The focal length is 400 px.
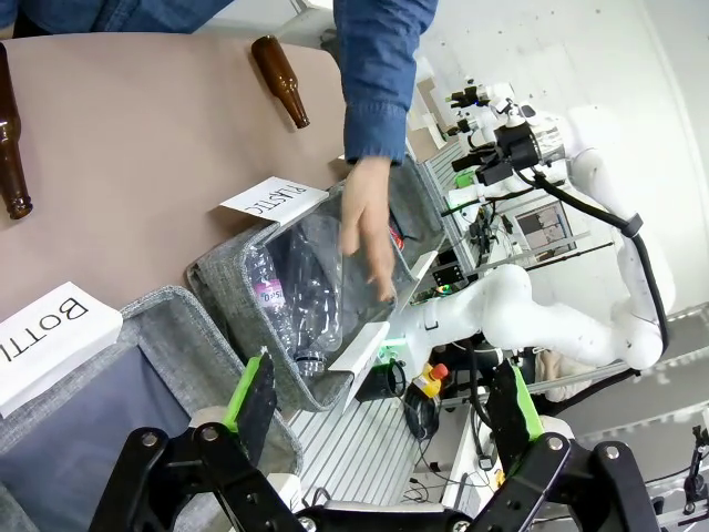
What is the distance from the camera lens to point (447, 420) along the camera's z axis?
45.85 inches

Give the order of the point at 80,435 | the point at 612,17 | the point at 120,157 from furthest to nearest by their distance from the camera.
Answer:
the point at 612,17 → the point at 120,157 → the point at 80,435

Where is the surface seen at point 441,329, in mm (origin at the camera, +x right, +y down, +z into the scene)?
(201, 134, 909)

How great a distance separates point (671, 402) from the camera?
2.145m

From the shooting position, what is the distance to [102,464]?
29.8 cm

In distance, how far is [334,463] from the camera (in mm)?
758

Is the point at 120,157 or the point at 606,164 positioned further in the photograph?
the point at 606,164

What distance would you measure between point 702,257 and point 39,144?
11.767 feet

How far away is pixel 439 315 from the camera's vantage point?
2.989 feet

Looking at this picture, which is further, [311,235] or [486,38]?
[486,38]

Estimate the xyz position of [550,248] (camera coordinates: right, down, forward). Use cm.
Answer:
(130.9, -15.4, 247.6)

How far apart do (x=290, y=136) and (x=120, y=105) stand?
1.130ft

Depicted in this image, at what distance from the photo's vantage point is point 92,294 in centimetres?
34.6

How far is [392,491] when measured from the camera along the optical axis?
895mm

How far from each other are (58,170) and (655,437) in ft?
10.373

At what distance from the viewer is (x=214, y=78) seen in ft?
1.878

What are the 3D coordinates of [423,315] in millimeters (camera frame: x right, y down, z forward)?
(163, 102, 931)

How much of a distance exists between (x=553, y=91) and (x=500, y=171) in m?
2.139

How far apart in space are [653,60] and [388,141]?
8.756 ft

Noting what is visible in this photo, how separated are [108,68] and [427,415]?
1.092 metres

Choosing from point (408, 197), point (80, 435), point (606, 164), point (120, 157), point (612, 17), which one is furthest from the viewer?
point (612, 17)

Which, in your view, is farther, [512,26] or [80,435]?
[512,26]

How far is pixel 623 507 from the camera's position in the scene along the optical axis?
6.6 cm
